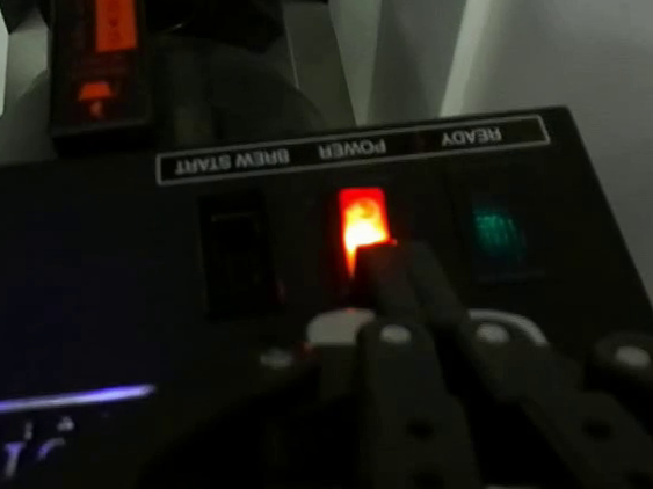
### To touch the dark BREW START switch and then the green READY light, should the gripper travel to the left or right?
Right

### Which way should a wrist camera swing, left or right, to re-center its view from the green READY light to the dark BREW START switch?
Left

